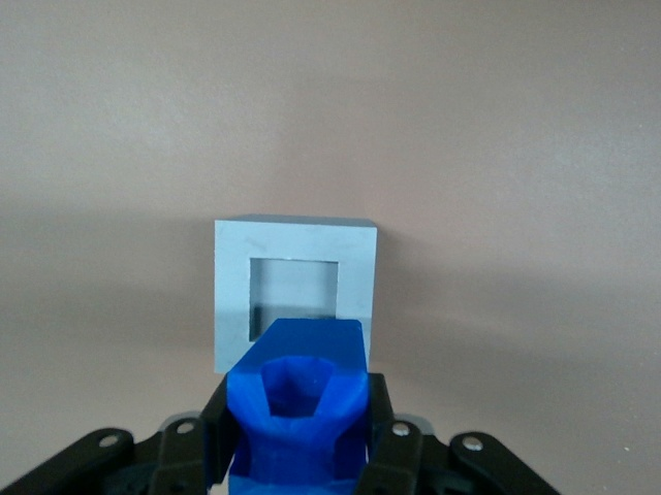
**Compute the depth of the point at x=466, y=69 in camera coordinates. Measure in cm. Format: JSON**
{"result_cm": 28}

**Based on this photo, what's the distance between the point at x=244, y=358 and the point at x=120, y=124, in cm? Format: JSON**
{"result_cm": 23}

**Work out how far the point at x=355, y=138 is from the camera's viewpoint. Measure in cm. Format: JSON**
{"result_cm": 29}

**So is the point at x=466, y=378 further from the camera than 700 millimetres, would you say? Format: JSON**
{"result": false}

